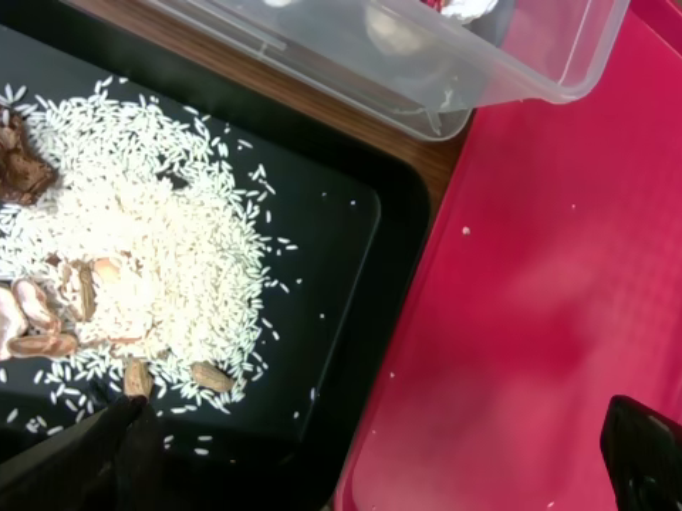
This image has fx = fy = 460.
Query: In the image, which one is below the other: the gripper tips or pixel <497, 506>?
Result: pixel <497, 506>
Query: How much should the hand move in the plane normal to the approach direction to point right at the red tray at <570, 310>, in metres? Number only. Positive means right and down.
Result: [0.133, 0.105]
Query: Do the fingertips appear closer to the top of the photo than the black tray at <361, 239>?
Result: no
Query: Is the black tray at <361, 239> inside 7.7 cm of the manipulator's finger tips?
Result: no
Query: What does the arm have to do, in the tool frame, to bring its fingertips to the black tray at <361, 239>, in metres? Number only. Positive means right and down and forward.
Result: [-0.012, 0.032, 0.165]
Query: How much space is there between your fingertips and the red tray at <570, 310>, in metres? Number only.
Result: 0.267
